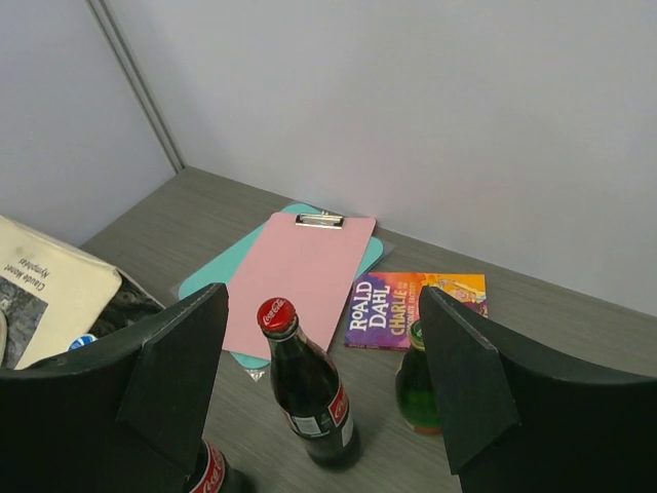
> Can you tell how much farther the camera is from point (257, 116) than from the dark cola bottle located at (308, 390)?
Options: 31.1 in | 15.5 in
15.5 in
> What's the distance between point (550, 304) and the dark cola bottle located at (308, 390)?
Options: 5.8 in | 26.7 in | 9.6 in | 16.0 in
16.0 in
> How far is point (355, 234) from me, looking through this camera?
Options: 58.7 in | 122.6 in | 28.2 in
28.2 in
